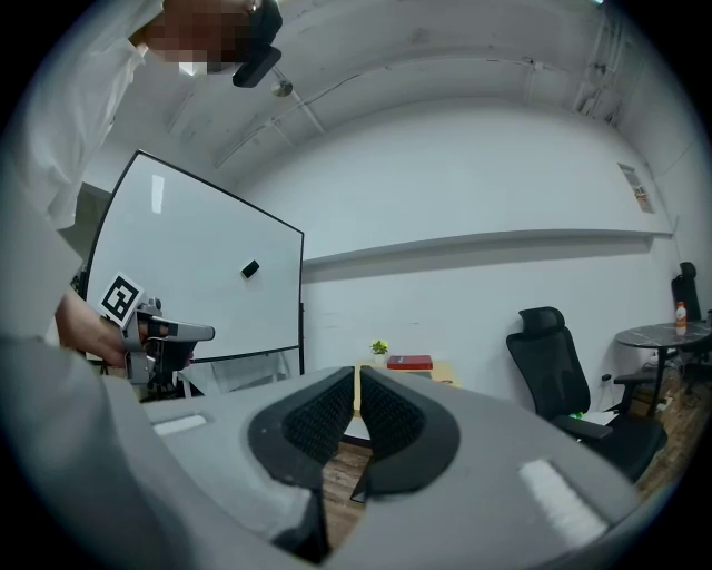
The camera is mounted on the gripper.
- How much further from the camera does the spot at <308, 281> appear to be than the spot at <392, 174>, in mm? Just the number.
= 283
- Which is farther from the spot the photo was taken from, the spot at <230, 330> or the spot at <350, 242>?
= spot at <350, 242>
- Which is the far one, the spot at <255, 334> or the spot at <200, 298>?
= spot at <255, 334>
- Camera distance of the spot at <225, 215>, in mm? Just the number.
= 764
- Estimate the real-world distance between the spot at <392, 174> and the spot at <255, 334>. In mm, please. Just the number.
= 1420
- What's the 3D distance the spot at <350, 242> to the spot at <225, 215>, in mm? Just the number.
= 790
